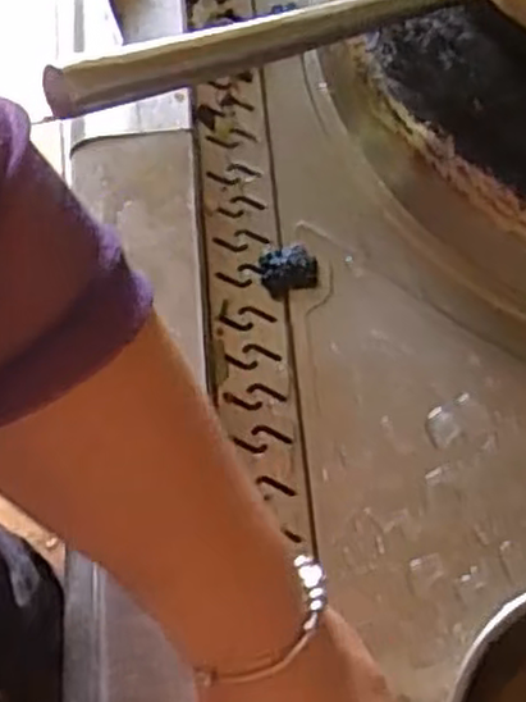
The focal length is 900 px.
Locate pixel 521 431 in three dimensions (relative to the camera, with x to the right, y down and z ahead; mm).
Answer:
(147, 43, 533)

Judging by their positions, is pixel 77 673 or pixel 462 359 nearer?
pixel 77 673

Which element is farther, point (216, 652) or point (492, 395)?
point (492, 395)

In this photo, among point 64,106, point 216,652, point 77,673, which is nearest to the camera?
point 64,106

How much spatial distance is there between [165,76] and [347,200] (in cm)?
28.4

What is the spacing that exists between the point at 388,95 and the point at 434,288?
12.5 centimetres

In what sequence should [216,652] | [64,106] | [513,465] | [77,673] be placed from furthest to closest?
[513,465] → [77,673] → [216,652] → [64,106]

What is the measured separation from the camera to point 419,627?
1.649 ft

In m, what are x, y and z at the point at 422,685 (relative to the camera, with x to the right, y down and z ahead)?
(0.080, 0.166, 0.495)

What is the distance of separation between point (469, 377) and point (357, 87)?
19.9 centimetres

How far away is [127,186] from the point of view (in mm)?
543

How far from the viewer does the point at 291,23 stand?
1.162ft

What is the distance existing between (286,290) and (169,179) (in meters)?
0.101

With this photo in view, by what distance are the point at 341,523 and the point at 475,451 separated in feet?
0.283

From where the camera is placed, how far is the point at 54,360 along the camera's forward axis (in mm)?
309

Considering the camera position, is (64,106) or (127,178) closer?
(64,106)

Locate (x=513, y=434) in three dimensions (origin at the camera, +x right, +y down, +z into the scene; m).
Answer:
(0.142, 0.045, 0.532)

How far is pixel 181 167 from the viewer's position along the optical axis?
1.805ft

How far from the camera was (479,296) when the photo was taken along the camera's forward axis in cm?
56.8

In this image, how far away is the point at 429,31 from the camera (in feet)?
1.685

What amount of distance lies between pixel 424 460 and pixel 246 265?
160mm

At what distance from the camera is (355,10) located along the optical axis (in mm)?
368

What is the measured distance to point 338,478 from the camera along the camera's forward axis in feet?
1.714
